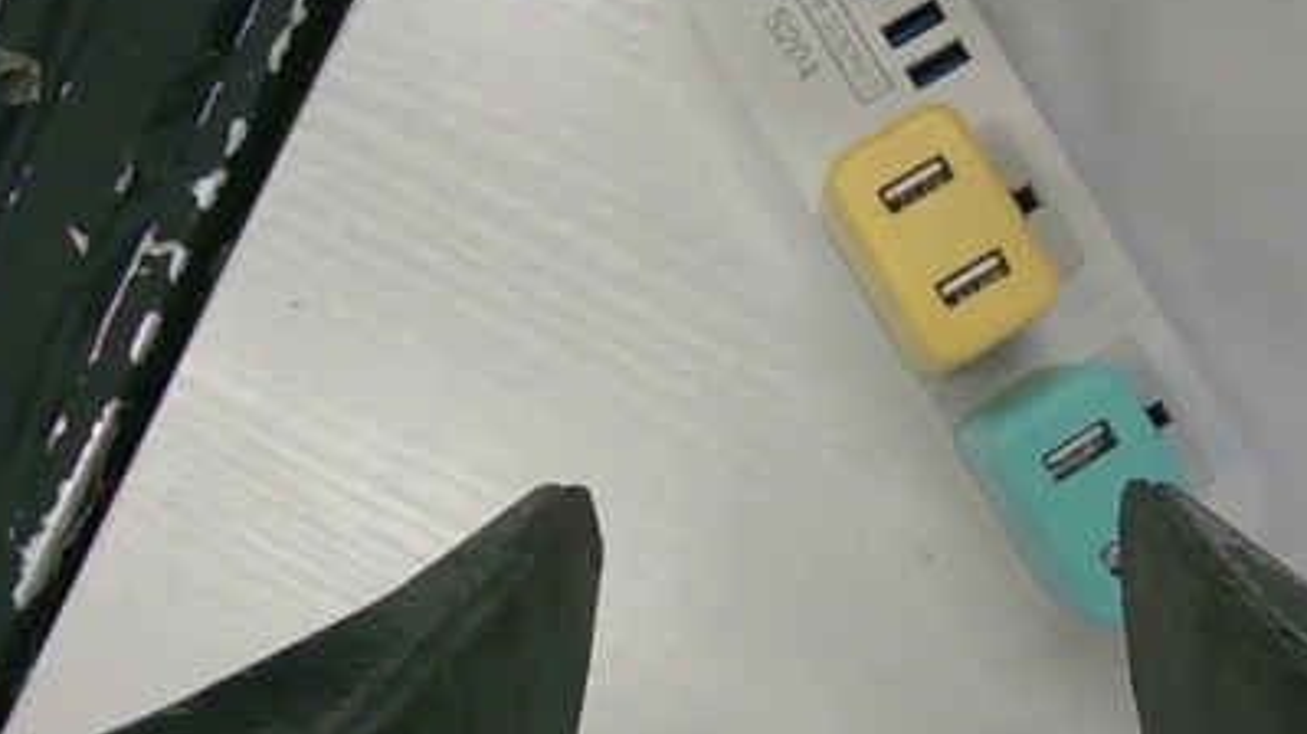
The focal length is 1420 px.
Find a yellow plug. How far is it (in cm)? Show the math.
Position in the image: (958, 276)
Edges: (874, 136), (1000, 343)
Size in pixels = sqrt((1000 - 874)^2 + (343 - 136)^2) = 242 px
True size: about 3.9 cm
Distance = focal length * true size / size in pixels = 1420 * 3.9 / 242 = 22.9 cm
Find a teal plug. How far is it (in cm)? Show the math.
Position in the image: (1062, 440)
Edges: (1012, 540), (1169, 445)
Size in pixels = sqrt((1169 - 1012)^2 + (540 - 445)^2) = 184 px
True size: about 3.0 cm
Distance = focal length * true size / size in pixels = 1420 * 3.0 / 184 = 23.2 cm
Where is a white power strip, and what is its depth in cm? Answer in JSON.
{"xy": [820, 80], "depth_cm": 27.6}
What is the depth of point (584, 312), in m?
0.302
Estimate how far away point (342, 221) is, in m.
0.301
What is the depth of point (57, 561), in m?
0.295
